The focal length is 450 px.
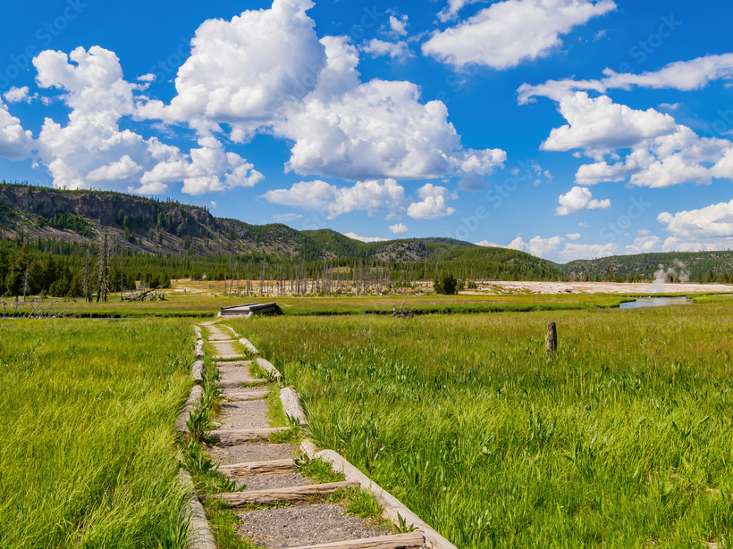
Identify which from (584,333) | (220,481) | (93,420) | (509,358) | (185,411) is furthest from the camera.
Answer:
(584,333)

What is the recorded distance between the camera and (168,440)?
5.47m

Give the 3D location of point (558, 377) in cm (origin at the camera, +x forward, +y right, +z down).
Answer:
(1117, 481, 259)

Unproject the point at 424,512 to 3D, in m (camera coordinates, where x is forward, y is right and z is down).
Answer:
(4.53, 0.58, 2.40)

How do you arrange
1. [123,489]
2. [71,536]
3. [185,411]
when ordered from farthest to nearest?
[185,411] > [123,489] > [71,536]

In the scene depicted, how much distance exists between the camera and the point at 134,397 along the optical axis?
7568 mm

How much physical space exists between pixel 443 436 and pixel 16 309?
185 ft

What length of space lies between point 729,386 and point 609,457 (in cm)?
639

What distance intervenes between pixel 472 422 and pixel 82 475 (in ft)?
16.9

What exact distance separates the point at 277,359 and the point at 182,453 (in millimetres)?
7714

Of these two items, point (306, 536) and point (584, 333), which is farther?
point (584, 333)

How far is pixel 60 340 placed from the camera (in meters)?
14.4

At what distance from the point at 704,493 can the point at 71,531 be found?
20.0 ft

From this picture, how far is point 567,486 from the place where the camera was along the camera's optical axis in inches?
198

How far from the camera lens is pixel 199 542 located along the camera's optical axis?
3.63 metres

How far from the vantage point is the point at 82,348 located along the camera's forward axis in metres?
13.0

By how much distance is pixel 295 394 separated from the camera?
8.69 metres

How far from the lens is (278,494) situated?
4743 millimetres

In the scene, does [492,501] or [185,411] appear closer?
[492,501]

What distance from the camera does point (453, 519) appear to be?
4157 millimetres

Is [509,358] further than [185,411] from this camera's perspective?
Yes

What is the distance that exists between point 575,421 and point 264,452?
492 cm

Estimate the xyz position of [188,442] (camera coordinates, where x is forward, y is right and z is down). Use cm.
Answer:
(610, -235, 224)
